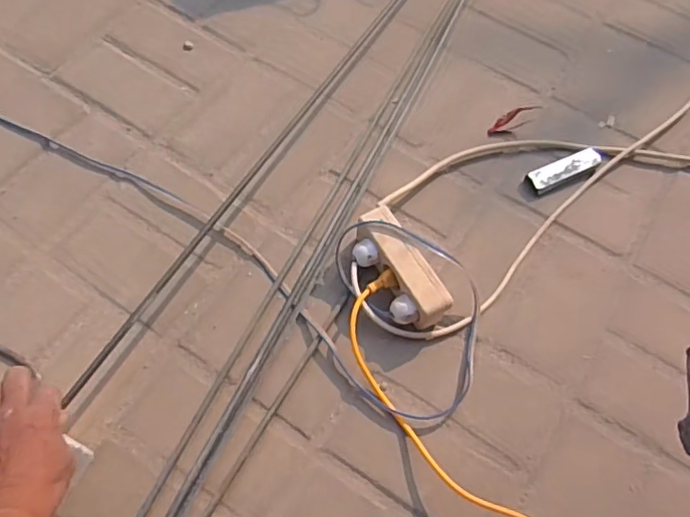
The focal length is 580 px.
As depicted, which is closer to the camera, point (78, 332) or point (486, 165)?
point (78, 332)

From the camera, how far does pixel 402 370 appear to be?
688mm

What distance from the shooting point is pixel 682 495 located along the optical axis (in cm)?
63.1

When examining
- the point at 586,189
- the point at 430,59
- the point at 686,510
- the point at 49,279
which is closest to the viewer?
the point at 686,510

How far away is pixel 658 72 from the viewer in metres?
0.94

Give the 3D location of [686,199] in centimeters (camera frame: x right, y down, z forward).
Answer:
(49.5, -8.5, 83.7)

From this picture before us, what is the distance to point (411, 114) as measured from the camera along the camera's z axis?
86.3 cm

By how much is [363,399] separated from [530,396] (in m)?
0.20

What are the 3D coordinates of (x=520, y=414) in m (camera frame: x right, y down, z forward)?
(0.204, 0.182, 0.673)

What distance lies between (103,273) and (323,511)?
1.293ft

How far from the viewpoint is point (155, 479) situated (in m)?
0.62

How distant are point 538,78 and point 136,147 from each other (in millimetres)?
628

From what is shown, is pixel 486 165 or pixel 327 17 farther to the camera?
pixel 327 17

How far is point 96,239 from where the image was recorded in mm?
748

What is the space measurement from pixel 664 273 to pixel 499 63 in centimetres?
41.2

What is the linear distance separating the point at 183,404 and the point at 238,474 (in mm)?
102

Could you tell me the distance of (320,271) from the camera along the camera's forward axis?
739 millimetres

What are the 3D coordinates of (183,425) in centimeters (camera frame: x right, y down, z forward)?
(-18.2, 18.7, 64.8)

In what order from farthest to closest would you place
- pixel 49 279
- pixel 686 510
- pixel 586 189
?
pixel 586 189
pixel 49 279
pixel 686 510

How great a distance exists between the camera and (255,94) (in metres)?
0.87

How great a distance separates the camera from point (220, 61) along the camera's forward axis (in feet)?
2.93

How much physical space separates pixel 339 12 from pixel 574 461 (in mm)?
761

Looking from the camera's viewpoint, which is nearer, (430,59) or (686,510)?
(686,510)
